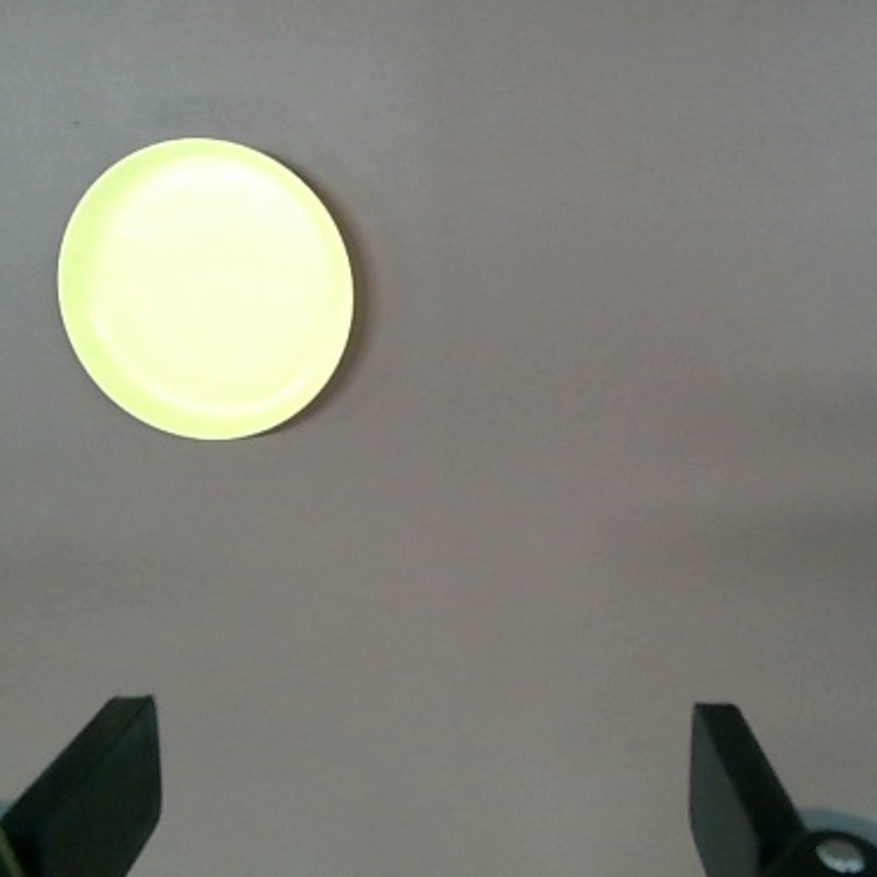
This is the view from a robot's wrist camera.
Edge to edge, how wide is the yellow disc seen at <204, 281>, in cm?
18.5 centimetres
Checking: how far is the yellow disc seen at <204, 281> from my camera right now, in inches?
22.3 inches
